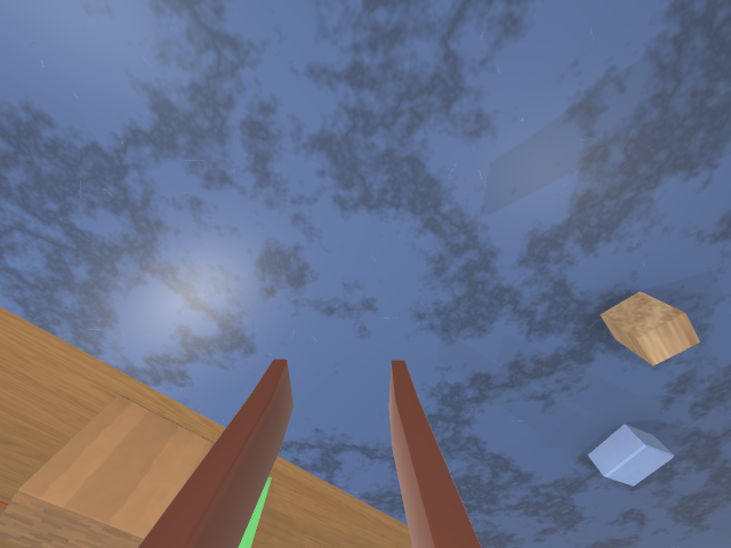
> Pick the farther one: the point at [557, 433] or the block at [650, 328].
The point at [557, 433].
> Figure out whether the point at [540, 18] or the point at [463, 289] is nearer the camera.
The point at [540, 18].
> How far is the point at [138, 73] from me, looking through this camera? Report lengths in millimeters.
133 mm.
